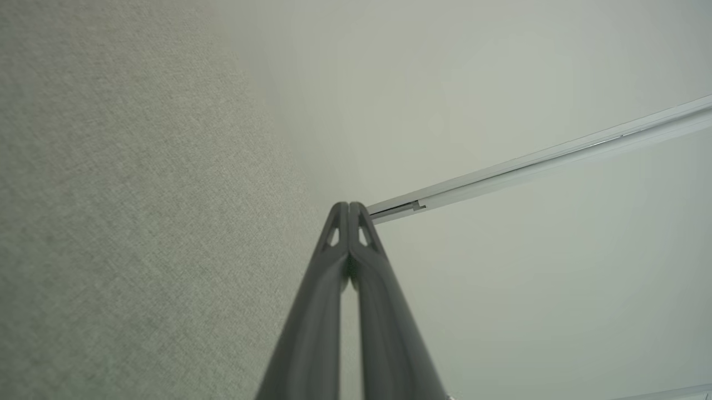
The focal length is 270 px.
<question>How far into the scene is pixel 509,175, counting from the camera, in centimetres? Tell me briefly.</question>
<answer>In this image, the depth of pixel 509,175 is roughly 69 centimetres.</answer>
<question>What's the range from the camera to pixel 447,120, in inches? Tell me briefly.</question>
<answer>The distance between the lens and pixel 447,120 is 26 inches.</answer>
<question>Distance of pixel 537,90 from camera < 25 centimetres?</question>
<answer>no</answer>
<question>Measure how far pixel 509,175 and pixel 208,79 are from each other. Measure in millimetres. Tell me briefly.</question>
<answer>Pixel 509,175 and pixel 208,79 sit about 685 millimetres from each other.</answer>
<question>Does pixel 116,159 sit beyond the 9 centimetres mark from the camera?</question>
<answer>yes</answer>
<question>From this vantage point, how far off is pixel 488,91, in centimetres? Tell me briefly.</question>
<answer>From the viewpoint of this photo, pixel 488,91 is 61 centimetres away.</answer>
